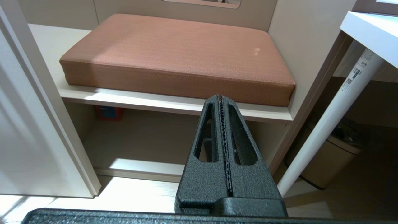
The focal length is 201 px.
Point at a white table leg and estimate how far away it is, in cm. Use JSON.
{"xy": [335, 115], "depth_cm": 46.6}
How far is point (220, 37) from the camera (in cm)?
75.5
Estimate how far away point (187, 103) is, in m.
0.60
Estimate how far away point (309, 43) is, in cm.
53.0
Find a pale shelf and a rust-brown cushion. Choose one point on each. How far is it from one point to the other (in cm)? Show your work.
Pale shelf: pixel (155, 104), depth: about 58.1 cm
Rust-brown cushion: pixel (177, 53), depth: about 62.5 cm
Difference in the image plane: about 17.3 cm
Depth difference = 62.5 - 58.1 = 4.4 cm
Total distance = sqrt(difference in the image plane^2 + depth difference^2) = sqrt(17.3^2 + 4.4^2) = 17.9 cm
